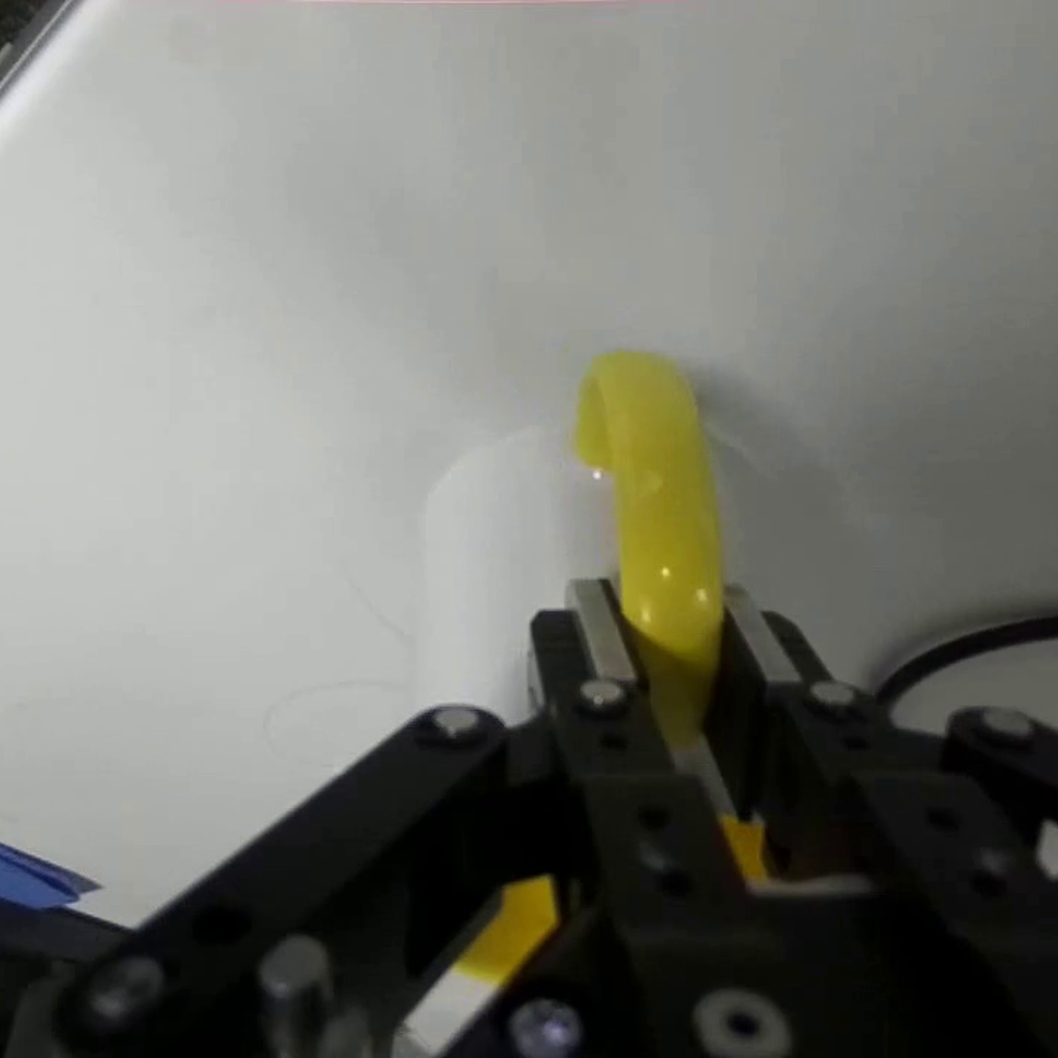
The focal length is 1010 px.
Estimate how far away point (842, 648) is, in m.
0.309
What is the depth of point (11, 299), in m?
0.215
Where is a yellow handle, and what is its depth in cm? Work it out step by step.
Pixel: (641, 431)
Edges: (619, 556), (718, 530)
Apparent size = √((718 - 619)² + (556 - 530)²) = 102 px
True size ≈ 1.6 cm
Depth = focal length × true size / apparent size = 1010 × 1.6 / 102 = 15.8 cm
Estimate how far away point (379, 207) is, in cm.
20.1
